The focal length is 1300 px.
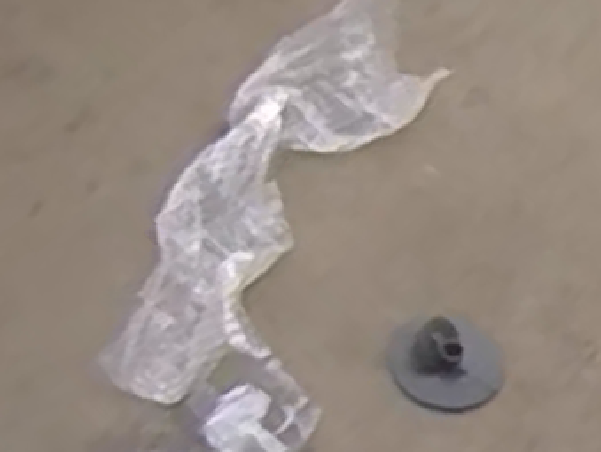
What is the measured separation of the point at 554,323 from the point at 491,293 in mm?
66

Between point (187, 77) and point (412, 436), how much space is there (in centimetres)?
49.6

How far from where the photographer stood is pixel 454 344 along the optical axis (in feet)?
3.869

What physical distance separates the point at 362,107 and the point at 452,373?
0.309m

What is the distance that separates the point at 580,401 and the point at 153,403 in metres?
0.382

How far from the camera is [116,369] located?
1.132m

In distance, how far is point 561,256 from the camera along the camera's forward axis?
1.256 metres

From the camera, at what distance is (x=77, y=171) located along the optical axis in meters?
1.323

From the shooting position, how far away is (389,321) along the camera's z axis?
121.1 centimetres

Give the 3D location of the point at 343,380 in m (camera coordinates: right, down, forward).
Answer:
(0.038, 0.138, 1.156)

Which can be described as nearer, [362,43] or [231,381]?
[231,381]

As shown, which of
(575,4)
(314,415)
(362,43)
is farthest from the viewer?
(575,4)

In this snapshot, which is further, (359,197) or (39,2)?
(39,2)

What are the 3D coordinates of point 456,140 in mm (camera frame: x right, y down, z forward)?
(160, -87, 1338)

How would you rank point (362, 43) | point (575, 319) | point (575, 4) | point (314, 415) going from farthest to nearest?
1. point (575, 4)
2. point (362, 43)
3. point (575, 319)
4. point (314, 415)

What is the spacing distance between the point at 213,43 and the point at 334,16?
0.567 ft

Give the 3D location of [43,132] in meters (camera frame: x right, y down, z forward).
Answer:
(-0.262, -0.095, 1.350)

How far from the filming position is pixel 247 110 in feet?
4.250

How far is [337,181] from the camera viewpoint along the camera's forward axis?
129.5 centimetres

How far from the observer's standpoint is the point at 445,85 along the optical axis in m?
1.365

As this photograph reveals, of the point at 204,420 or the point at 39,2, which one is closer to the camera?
the point at 204,420

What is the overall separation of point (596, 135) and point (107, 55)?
53.0cm

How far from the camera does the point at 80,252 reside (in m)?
1.197
